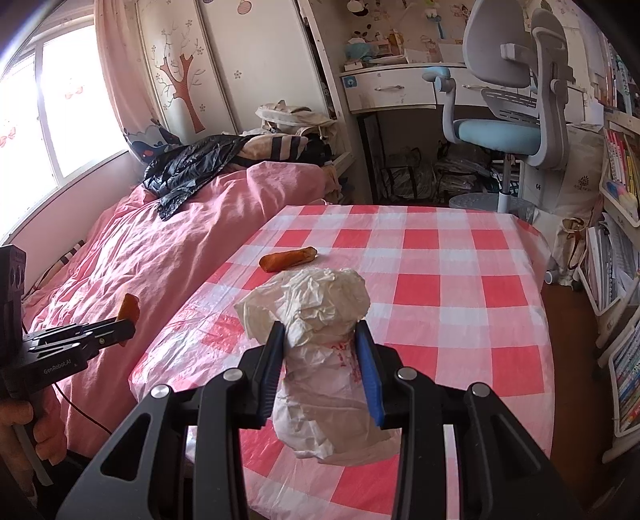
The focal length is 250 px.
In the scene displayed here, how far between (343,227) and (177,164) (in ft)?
3.387

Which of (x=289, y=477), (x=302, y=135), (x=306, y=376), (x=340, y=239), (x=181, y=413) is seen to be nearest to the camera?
(x=181, y=413)

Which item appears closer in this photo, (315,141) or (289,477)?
(289,477)

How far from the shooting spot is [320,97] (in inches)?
37.45

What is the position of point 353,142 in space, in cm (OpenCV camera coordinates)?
(16.1, -60.6, 106.2)

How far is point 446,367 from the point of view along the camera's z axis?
0.637 feet

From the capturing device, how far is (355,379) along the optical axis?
98 millimetres

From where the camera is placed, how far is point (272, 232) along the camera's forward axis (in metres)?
0.485

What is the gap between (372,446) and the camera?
8.4cm

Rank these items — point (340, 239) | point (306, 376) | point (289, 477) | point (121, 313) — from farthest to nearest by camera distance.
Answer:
1. point (340, 239)
2. point (121, 313)
3. point (289, 477)
4. point (306, 376)

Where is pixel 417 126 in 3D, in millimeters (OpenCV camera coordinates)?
(628, -918, 1302)

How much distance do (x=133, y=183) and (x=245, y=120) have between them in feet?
2.738

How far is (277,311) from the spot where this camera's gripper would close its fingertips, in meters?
0.028

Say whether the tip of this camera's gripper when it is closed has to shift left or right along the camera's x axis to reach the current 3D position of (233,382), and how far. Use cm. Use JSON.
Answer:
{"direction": "left", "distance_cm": 2.9}

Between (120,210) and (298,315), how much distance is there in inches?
53.56

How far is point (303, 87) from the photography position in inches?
37.03

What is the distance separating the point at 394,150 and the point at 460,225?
136.4 cm

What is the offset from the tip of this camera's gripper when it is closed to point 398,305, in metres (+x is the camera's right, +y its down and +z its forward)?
(0.089, 0.006, 0.142)

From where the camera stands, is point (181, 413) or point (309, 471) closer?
point (181, 413)

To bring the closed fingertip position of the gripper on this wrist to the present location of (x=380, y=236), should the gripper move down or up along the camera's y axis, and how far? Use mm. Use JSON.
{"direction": "up", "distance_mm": 89}

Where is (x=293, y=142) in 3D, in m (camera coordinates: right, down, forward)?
(-0.088, -0.423, 0.746)

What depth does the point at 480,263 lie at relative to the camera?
0.282m

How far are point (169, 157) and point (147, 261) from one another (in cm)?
98.1

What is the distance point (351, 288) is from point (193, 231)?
453 millimetres

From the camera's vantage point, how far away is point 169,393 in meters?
0.062

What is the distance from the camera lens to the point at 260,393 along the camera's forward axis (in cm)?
7.2
